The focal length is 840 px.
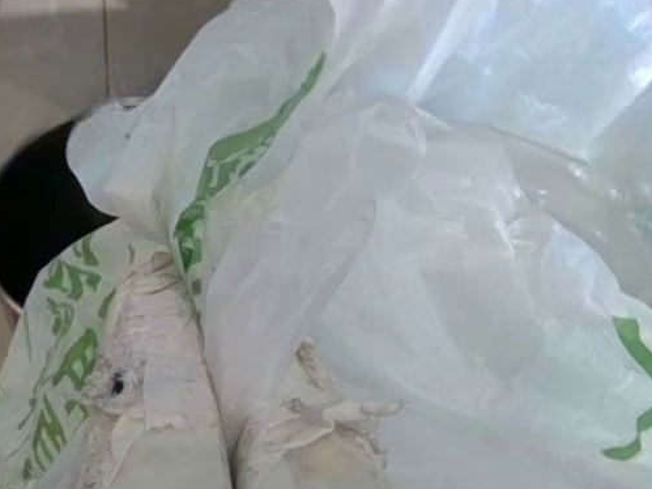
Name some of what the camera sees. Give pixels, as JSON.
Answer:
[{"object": "white crinkly trash bag", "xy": [472, 246]}]

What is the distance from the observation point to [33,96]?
3.225 ft

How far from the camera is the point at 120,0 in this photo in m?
1.091

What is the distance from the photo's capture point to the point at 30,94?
98.5 centimetres

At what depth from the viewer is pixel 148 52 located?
1042mm
